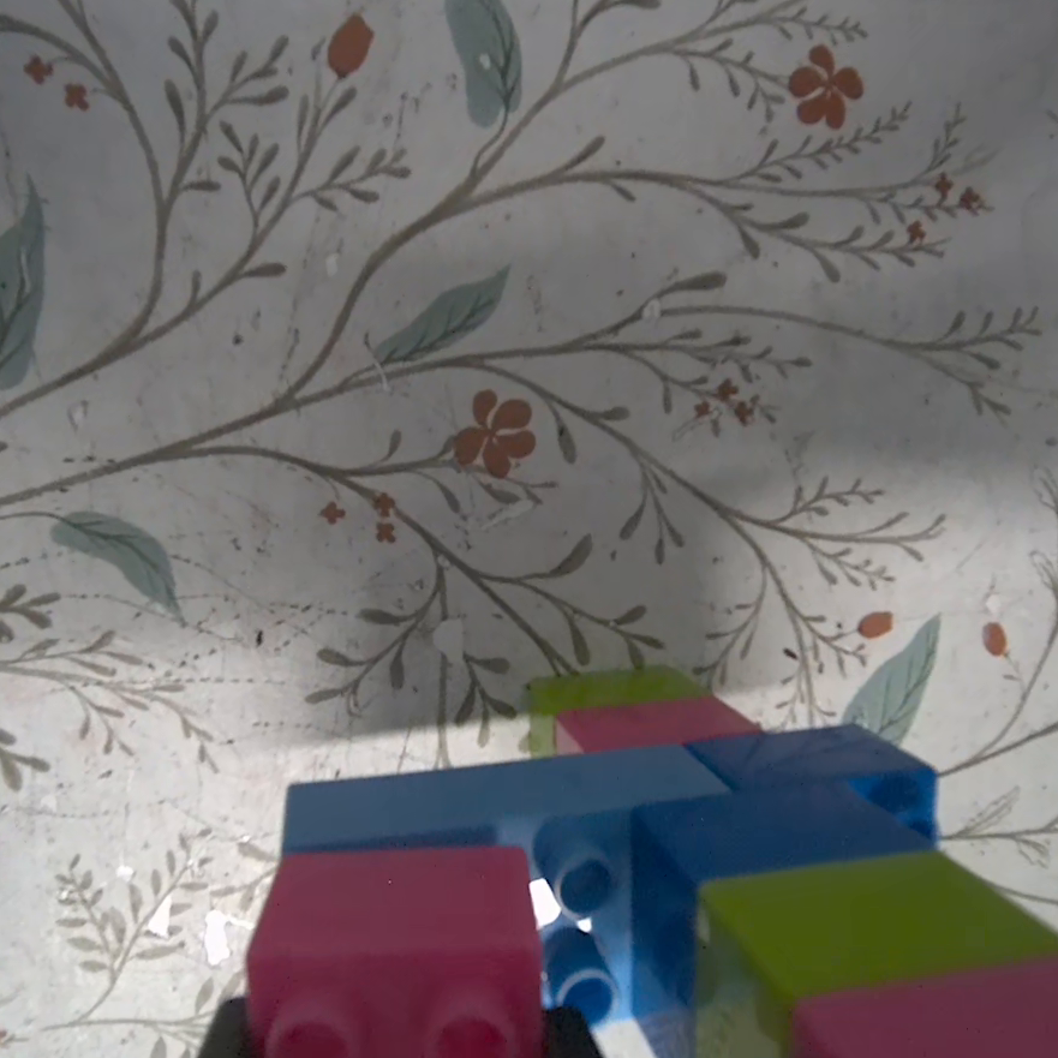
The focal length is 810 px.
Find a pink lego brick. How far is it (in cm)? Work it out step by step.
Pixel: (394, 954)
Opposite edges: (254, 1038), (540, 1034)
Apparent span = sqrt((540 - 254)^2 + (1038 - 1034)^2) = 286 px
True span: about 2.9 cm
Depth = focal length * true span / apparent span = 810 * 2.9 / 286 = 8.2 cm
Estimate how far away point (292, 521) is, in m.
0.155
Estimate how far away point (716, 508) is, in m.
0.170
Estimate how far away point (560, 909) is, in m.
0.112
